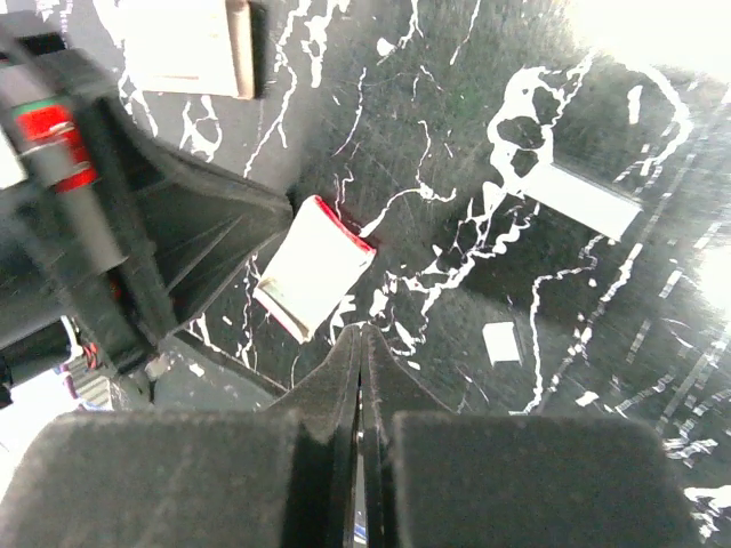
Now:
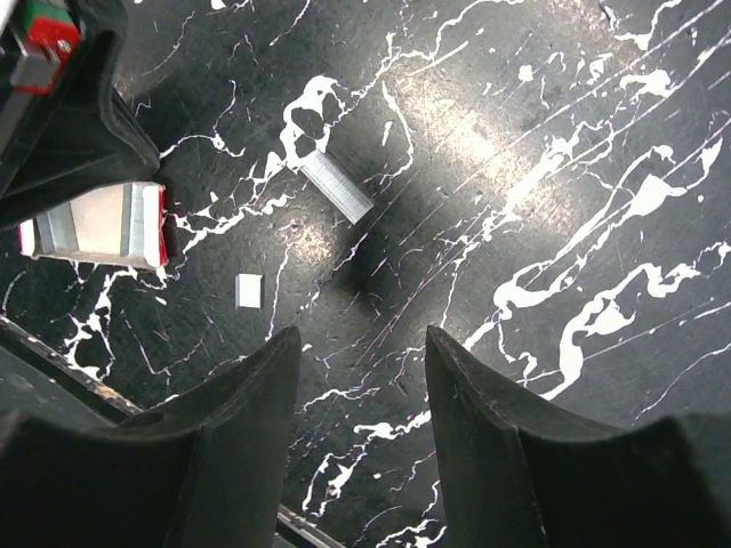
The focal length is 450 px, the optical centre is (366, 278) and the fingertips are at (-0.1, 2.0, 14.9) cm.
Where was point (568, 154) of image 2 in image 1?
out of view
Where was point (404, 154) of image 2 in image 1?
[671, 123]
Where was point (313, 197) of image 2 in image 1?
[550, 220]
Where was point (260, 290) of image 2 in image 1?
[515, 339]
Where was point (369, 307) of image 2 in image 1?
[670, 338]
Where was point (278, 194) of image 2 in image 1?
[506, 227]
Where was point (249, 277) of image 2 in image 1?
[498, 327]
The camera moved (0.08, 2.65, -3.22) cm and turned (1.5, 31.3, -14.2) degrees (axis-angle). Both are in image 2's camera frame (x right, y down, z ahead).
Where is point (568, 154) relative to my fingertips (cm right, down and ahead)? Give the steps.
Match in image 1: out of view, so can't triangulate
Depth ~ 20.1 cm
Right of the camera = (x - centre x) * depth / focal length = (568 - 366) * 20.1 / 450 = 9.0 cm
Down from the camera = (y - centre y) * depth / focal length = (154 - 278) * 20.1 / 450 = -5.5 cm
Offset = (right, down, depth) - fingertips = (9.0, -5.5, 20.1) - (-0.1, 2.0, 14.9) = (9.1, -7.5, 5.2) cm
Between the fingers? no
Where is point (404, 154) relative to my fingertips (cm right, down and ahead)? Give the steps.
Match in image 1: (671, 123)
Lens distortion: small
With the camera's turn undone = (671, 123) rotated by (-1.5, -31.3, 14.2) degrees = (410, 200)
Shift in y = 200 - 154 = 46 px
Pixels from centre = 200 - 278 = -78 px
Depth = (focal length * move down - pixels from centre * move ahead) / shift = (450 * 2.65 - (-78) * (-3.22)) / 46 = (1192.5 - 251.16) / 46 = 941.34 / 46 = 20.5 cm
Right of the camera = (x - centre x) * depth / focal length = (404 - 366) * 20.5 / 450 = 1.7 cm
Down from the camera = (y - centre y) * depth / focal length = (154 - 278) * 20.5 / 450 = -5.6 cm
Offset = (right, down, depth) - fingertips = (1.7, -5.6, 20.5) - (-0.1, 2.0, 14.9) = (1.8, -7.6, 5.6) cm
Between the fingers? no
